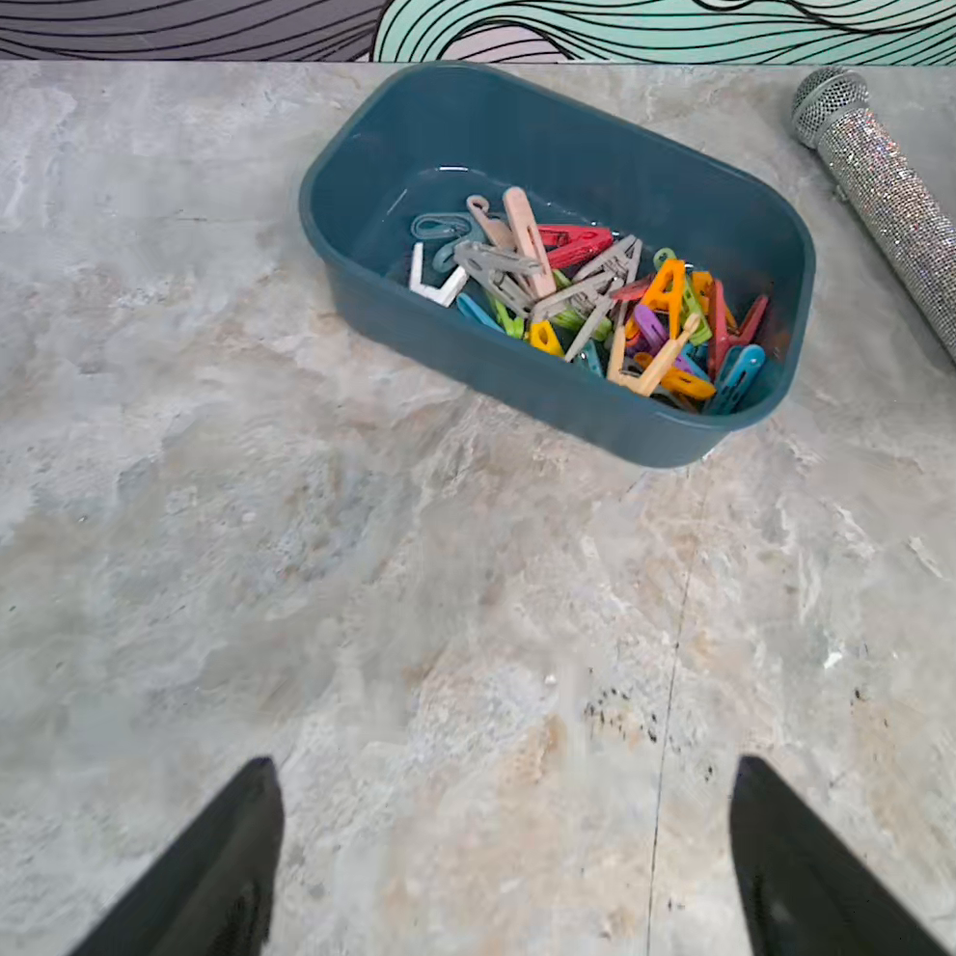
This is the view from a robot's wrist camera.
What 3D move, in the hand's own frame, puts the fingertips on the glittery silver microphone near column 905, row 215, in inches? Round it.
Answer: Right: 10 inches, then up: 0 inches, then forward: 14 inches.
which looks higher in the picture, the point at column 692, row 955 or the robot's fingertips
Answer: The robot's fingertips.
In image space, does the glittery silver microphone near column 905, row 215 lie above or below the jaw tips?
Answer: Above.
